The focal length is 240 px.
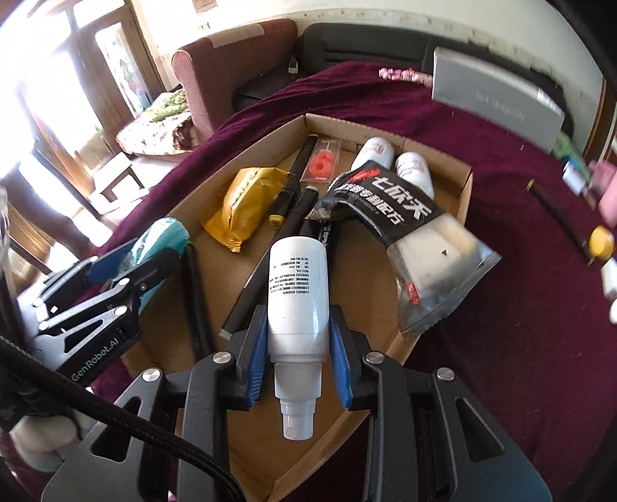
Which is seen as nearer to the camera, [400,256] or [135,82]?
[400,256]

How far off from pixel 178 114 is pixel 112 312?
5.953ft

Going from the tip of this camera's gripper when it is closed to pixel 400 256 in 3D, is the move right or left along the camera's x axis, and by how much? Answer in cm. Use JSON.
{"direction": "right", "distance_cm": 4.8}

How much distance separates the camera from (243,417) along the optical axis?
0.123 meters

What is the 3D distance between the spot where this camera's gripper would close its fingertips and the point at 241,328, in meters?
0.040

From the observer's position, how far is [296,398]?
9.0cm

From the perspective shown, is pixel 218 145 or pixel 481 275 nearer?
pixel 481 275

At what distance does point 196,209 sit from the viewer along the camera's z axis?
20.1cm

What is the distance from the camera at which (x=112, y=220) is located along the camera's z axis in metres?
0.749

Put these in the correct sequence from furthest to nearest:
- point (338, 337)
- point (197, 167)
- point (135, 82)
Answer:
point (135, 82) > point (197, 167) > point (338, 337)

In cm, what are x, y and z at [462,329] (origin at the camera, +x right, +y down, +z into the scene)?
(11.8, 5.4, 13.2)

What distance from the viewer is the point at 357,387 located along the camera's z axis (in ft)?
0.218

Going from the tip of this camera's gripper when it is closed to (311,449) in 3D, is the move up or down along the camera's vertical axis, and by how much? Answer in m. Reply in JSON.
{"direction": "down", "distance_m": 0.078}

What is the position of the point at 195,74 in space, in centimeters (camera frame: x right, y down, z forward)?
(-49.2, -87.2, 83.3)

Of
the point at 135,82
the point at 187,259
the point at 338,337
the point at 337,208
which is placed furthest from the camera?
the point at 135,82

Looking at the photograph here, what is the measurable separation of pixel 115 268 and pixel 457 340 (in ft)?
0.834

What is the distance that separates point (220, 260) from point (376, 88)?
0.402 m

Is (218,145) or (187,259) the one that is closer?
(187,259)

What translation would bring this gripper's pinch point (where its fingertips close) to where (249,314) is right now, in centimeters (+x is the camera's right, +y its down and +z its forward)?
(-3.1, 0.2, 1.9)

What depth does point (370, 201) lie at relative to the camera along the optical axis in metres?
0.124

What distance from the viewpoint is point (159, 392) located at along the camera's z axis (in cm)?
5.6

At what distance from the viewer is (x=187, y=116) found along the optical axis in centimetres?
123.6

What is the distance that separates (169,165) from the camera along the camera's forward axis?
1623mm

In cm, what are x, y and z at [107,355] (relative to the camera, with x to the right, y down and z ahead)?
(-8.2, 4.4, 7.1)

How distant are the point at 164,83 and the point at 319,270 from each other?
3367 millimetres

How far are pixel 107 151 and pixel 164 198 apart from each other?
9.452 ft

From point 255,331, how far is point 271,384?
6.4 cm
